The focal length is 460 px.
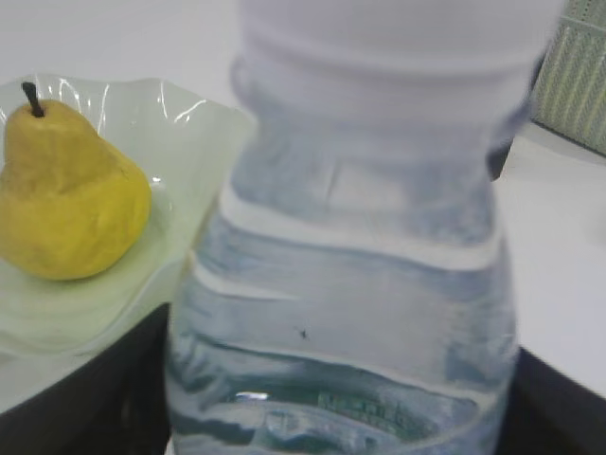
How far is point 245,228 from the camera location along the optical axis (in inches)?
10.90

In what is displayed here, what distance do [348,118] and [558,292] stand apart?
227mm

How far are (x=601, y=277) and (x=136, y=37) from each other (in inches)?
20.21

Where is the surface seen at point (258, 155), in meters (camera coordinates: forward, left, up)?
(0.334, 0.033, 0.040)

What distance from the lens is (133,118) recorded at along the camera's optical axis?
31.4 cm

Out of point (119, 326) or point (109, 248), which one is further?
point (109, 248)

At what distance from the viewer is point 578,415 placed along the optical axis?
7.1cm

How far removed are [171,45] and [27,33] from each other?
0.161m

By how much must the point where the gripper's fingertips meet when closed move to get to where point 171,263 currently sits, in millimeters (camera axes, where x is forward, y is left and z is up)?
(123, 71, 5)

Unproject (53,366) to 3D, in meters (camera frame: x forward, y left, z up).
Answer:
(0.191, 0.102, -0.063)

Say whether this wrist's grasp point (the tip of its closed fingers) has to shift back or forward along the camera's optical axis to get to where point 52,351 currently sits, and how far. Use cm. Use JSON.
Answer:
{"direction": "forward", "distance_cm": 7.7}

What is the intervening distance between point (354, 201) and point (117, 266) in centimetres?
15.7

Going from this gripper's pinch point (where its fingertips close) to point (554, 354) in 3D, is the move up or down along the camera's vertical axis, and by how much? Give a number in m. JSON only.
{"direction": "down", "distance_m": 0.034}

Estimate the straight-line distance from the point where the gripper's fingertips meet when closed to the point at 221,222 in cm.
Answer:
16.5

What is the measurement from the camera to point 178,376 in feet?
0.364

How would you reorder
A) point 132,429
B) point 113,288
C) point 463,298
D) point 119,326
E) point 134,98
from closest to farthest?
point 132,429 → point 119,326 → point 113,288 → point 463,298 → point 134,98

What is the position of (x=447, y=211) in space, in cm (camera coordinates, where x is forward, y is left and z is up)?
(32.0, -9.9, 0.0)

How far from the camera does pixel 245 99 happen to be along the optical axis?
41.0 cm

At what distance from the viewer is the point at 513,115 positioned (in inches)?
17.46

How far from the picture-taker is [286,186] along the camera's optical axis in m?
0.319

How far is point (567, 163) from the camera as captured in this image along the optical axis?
368 mm

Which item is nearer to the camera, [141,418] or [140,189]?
[141,418]

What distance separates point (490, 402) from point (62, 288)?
209mm

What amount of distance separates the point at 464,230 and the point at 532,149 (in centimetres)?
13.4

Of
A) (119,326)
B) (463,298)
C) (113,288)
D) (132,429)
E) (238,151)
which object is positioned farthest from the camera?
(238,151)

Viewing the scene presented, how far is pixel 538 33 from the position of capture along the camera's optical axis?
1.362 feet

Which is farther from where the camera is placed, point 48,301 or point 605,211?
point 605,211
